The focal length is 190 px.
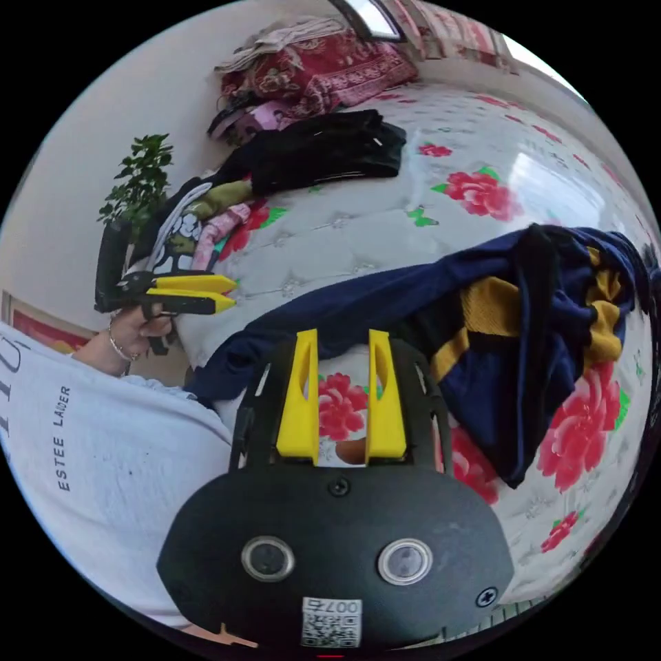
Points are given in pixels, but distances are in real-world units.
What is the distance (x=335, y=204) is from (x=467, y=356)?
33.9cm

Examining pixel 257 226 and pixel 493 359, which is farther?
pixel 257 226

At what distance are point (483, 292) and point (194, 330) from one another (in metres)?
0.549

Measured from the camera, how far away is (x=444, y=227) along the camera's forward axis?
0.232m

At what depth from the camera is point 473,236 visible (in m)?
0.211

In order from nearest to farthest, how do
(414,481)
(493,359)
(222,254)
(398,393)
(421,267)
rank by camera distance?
(414,481) → (398,393) → (493,359) → (421,267) → (222,254)

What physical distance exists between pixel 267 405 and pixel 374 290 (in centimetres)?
18.6

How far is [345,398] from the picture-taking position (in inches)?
9.25

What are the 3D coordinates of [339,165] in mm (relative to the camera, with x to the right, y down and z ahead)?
(23, -353, 310)

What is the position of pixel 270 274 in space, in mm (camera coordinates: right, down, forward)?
(-108, -114, 340)

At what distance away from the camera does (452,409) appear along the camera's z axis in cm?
16.8

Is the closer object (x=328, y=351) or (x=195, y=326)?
(x=328, y=351)

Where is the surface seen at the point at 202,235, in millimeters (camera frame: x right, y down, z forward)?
(-311, -246, 380)

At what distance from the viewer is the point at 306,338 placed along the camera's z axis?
4.25 inches

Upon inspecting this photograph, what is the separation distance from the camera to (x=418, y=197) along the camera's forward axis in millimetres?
261

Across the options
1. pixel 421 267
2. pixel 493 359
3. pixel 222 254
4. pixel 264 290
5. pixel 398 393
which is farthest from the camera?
pixel 222 254

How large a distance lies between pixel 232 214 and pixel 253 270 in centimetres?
19.9

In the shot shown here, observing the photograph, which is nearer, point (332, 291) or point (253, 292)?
point (332, 291)

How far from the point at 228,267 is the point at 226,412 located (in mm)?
320

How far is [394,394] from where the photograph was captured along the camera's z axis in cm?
7.6

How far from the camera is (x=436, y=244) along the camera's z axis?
233mm

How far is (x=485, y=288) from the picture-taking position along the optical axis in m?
0.183

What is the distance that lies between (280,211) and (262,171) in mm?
148
